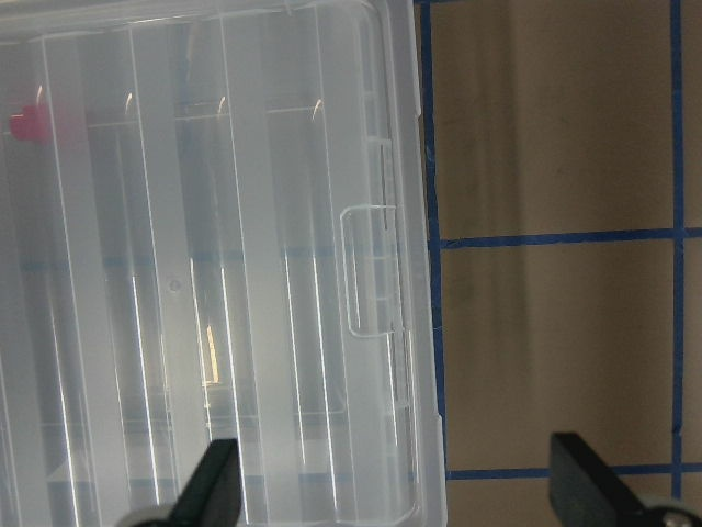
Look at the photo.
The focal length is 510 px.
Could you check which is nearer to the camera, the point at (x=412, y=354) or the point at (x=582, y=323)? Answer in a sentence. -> The point at (x=412, y=354) and the point at (x=582, y=323) differ in depth, and the closer of them is the point at (x=412, y=354).
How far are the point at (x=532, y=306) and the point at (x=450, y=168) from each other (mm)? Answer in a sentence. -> A straight line from the point at (x=532, y=306) to the point at (x=450, y=168) would be 161 millimeters long.
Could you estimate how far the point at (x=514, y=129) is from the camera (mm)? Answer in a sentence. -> The point at (x=514, y=129) is at a depth of 499 millimeters.
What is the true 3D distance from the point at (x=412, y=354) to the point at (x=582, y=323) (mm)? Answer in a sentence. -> The vector from the point at (x=412, y=354) to the point at (x=582, y=323) has a length of 245 millimeters.
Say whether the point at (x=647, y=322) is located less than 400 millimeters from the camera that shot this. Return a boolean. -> False
